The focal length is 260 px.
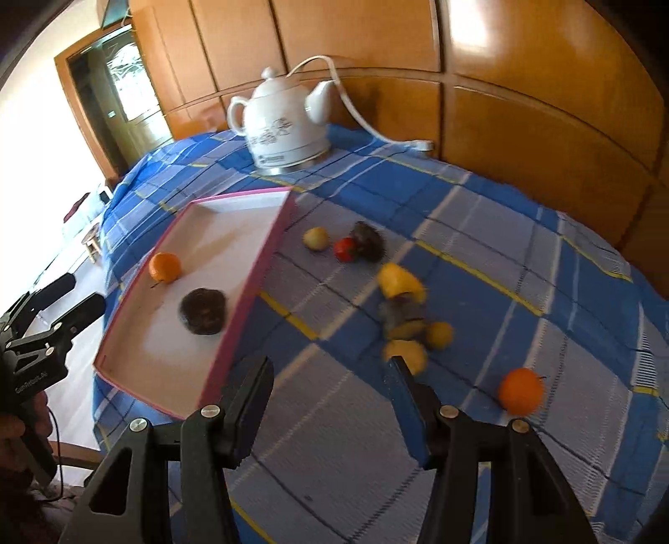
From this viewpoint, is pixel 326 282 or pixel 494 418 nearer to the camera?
pixel 494 418

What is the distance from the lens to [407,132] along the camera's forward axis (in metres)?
0.408

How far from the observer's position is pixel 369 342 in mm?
217

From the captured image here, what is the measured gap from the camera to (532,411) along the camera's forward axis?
13.4 cm

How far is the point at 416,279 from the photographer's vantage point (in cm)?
21.8

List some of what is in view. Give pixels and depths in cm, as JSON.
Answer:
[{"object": "dark wrinkled fruit", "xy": [204, 312], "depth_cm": 22.3}, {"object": "pale round fruit", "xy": [316, 239], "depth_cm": 27.1}, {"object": "white ceramic kettle", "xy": [284, 126], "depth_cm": 34.8}, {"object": "red fruit", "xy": [345, 250], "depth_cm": 25.6}]

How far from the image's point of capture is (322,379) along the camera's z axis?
0.202m

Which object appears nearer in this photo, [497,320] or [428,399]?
[428,399]

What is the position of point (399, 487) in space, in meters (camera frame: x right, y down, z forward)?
(0.050, 0.141, 0.141)

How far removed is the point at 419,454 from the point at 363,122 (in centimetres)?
44.8

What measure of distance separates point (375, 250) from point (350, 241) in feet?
0.092

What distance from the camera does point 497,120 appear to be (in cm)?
27.2

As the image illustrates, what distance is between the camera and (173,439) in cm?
6.2

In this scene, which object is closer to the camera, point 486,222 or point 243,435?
point 243,435

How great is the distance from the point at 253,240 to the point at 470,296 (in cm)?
26.0

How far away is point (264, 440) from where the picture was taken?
17.4cm

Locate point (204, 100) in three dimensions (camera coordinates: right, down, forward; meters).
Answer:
(-0.492, -0.757, 0.715)

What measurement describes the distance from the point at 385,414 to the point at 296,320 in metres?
0.115
